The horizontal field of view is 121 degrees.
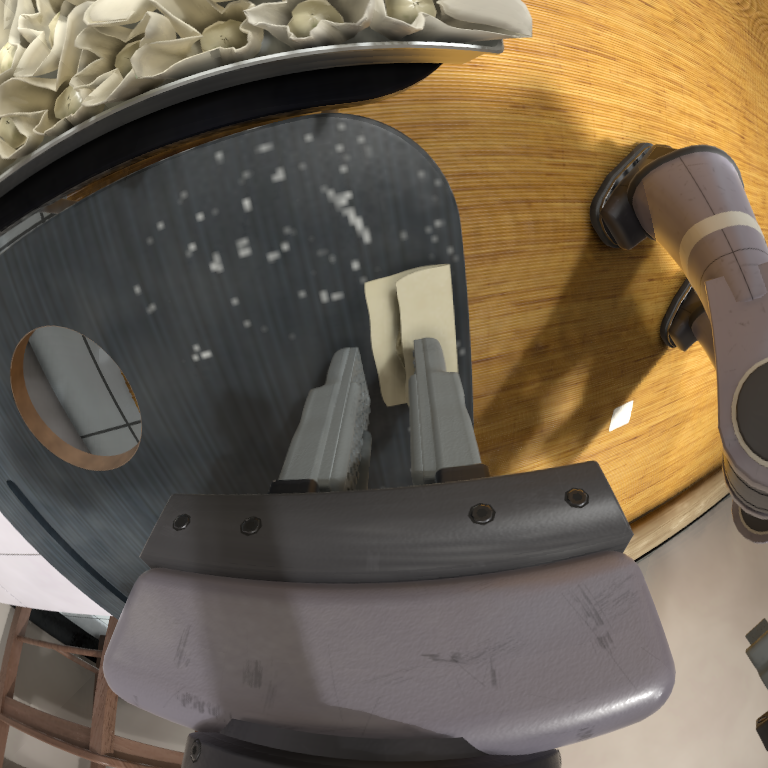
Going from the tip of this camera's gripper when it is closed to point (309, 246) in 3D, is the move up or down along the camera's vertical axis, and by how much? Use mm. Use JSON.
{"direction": "up", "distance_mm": 51}

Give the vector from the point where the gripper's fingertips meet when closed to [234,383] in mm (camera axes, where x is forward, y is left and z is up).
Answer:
(8, 73, -5)

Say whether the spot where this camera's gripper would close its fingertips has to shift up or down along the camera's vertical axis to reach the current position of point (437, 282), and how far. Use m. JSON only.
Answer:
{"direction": "up", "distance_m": 0.038}

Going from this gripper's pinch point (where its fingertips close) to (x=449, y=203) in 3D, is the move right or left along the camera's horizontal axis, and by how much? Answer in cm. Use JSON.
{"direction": "right", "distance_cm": 2.5}

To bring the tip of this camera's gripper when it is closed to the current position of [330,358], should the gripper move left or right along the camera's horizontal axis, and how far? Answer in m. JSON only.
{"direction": "left", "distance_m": 0.027}

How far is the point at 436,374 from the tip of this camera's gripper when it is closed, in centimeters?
3.9

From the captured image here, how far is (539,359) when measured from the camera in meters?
0.521

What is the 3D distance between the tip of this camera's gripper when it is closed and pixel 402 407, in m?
0.039

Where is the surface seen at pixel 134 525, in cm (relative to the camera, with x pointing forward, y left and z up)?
(19.5, 17.1, -9.7)

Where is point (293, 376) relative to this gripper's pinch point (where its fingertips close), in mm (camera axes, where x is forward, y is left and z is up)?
(13, 45, -2)

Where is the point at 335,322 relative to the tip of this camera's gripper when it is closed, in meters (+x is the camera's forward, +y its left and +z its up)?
(0.004, 0.024, 0.022)

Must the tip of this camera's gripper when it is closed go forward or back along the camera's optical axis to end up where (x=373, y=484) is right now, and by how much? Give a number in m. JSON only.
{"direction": "forward", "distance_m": 0.059}

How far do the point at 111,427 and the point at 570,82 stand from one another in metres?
0.804

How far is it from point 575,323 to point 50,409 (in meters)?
0.798

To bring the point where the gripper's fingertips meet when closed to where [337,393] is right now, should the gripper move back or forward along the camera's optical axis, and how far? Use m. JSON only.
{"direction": "back", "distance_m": 0.035}

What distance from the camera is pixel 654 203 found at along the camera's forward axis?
0.306 m

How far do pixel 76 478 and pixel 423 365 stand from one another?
22.4 cm

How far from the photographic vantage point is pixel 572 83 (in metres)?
0.314

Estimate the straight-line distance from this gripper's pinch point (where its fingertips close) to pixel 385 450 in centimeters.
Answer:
6.3

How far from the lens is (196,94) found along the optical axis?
9.3cm
